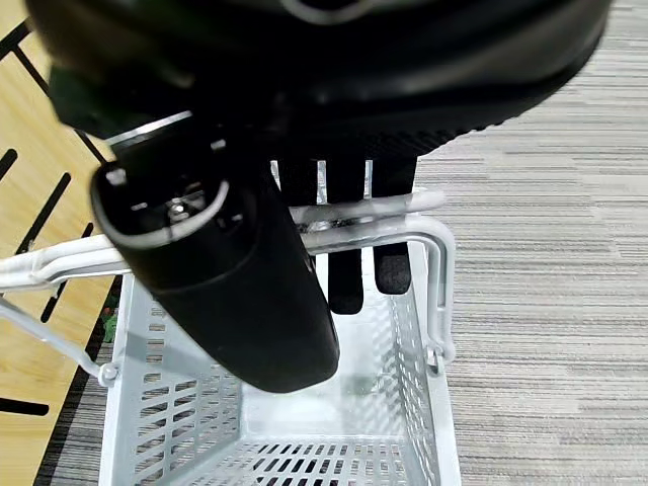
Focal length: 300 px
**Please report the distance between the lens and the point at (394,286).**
12.5 cm

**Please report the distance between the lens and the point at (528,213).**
79.5 cm

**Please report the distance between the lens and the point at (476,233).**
77.5 cm

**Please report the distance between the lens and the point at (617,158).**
86.5 cm

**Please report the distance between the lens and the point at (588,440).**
52.4 cm

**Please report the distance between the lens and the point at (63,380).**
51.3 cm

